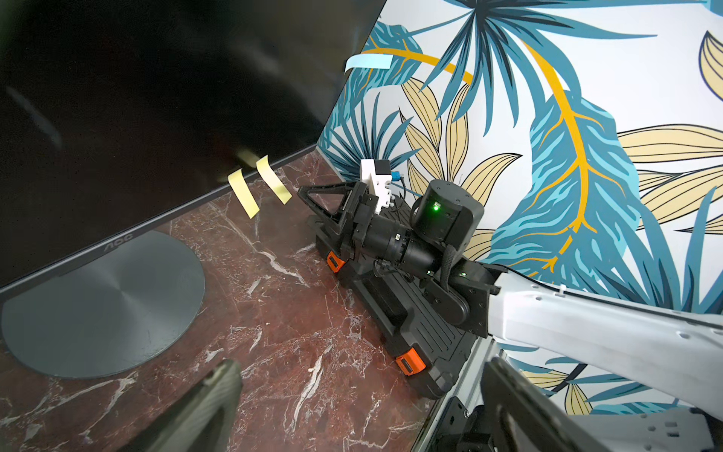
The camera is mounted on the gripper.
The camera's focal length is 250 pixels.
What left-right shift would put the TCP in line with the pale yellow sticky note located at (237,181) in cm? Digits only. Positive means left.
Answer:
16.0
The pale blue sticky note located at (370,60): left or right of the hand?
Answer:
right
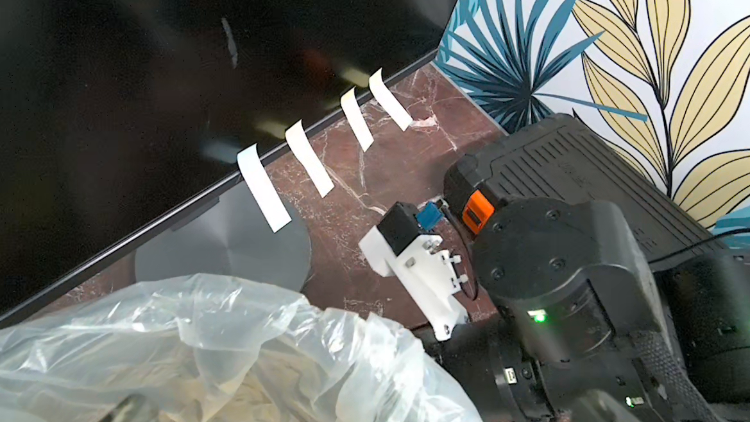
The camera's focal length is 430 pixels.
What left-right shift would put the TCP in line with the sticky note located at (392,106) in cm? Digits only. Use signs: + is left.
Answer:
-3.3
